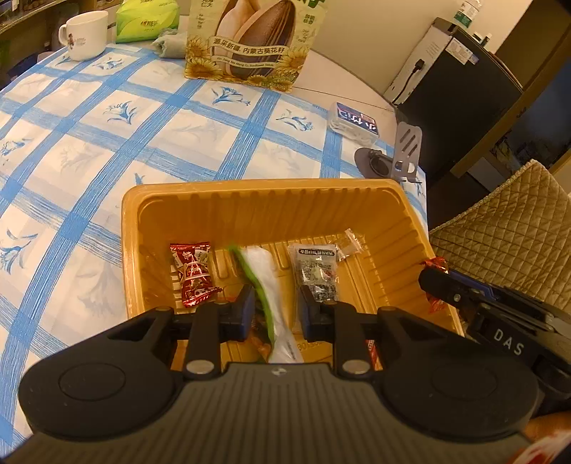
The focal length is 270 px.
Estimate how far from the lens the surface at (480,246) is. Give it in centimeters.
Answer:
57.4 cm.
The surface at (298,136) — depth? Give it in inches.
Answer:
14.6 in.
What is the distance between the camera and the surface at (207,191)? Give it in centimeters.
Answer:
19.4 cm.
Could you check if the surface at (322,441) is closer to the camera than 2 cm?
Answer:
No.
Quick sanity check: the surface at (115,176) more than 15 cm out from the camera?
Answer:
Yes.
